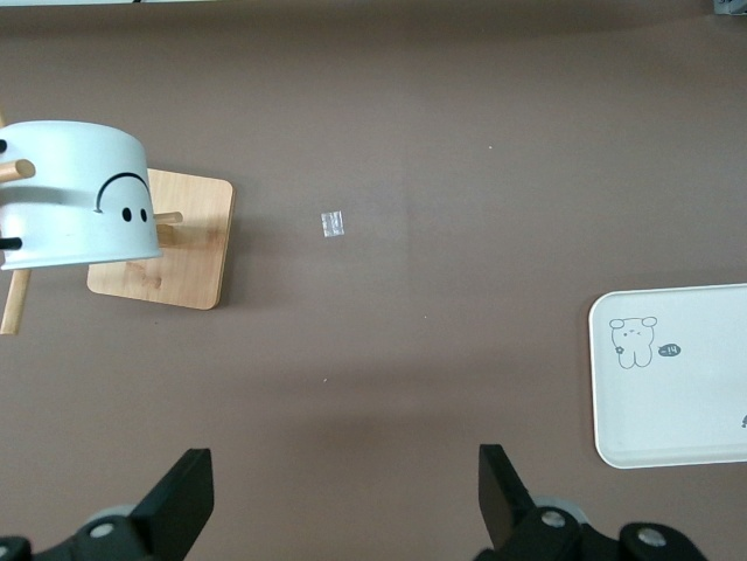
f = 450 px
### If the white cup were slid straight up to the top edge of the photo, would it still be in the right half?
No

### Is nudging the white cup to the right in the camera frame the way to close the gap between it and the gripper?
Yes

